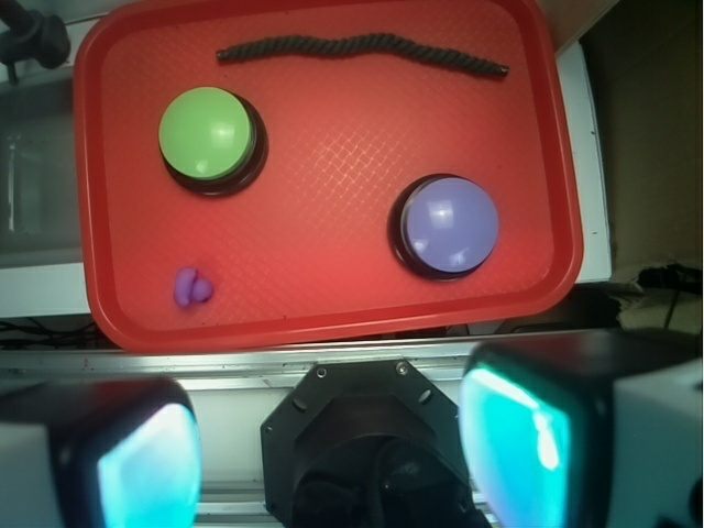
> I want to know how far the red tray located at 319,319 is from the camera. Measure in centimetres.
29 centimetres
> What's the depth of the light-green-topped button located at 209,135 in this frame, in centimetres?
26 centimetres
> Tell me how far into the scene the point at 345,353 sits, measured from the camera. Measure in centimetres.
29 centimetres
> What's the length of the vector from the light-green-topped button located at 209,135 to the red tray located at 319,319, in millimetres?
162 millimetres
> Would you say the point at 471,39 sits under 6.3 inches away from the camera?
no
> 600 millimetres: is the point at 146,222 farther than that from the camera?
no
